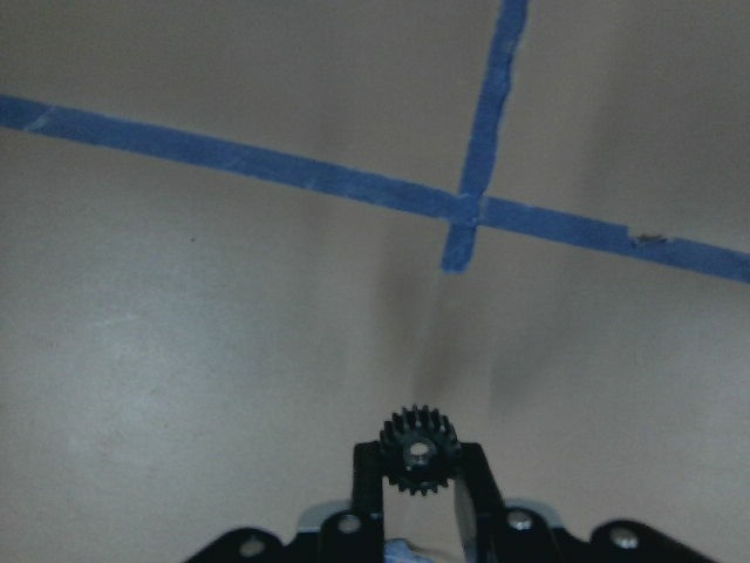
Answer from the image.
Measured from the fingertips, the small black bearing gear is 2.1 centimeters away.
